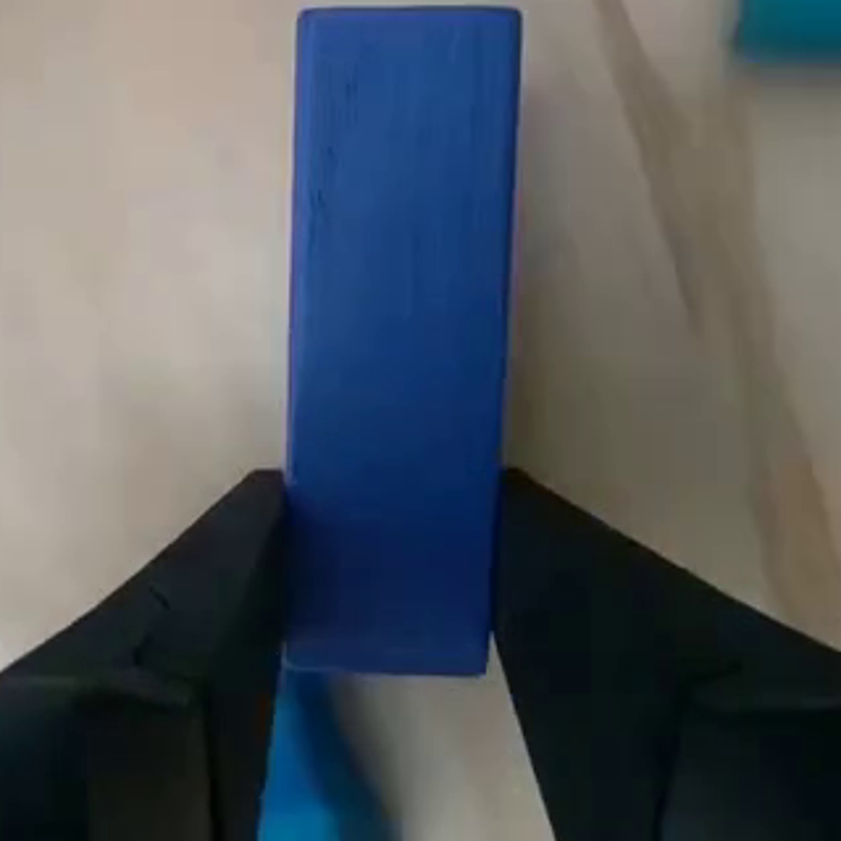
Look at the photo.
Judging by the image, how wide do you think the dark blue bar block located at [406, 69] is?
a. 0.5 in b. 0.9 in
b. 0.9 in
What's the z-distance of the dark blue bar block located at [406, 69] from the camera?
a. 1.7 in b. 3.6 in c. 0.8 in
b. 3.6 in
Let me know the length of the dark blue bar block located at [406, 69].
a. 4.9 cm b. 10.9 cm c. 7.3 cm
c. 7.3 cm
